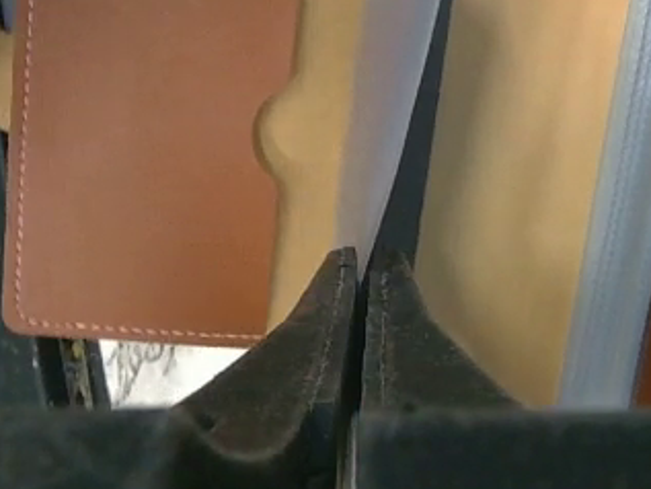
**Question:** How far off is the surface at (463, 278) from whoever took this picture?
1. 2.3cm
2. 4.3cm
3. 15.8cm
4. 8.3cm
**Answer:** 3. 15.8cm

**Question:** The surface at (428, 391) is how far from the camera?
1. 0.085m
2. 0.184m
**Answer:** 1. 0.085m

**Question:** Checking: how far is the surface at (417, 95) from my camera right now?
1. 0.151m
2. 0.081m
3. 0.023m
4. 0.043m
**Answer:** 1. 0.151m

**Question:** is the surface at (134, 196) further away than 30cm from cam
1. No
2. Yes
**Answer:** 1. No

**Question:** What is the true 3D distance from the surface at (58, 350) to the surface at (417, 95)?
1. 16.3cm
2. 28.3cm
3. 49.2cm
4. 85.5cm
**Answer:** 1. 16.3cm

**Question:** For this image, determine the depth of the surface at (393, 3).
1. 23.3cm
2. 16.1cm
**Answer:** 2. 16.1cm

